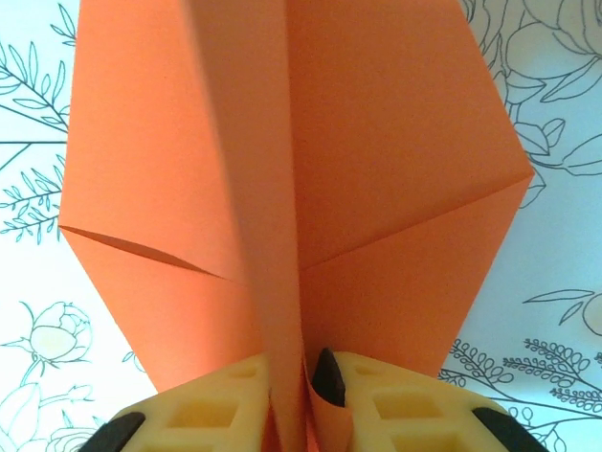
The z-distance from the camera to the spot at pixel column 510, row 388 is 9 centimeters.
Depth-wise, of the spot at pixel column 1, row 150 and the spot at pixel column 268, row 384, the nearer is the spot at pixel column 268, row 384.
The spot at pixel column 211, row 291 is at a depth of 9 centimeters.
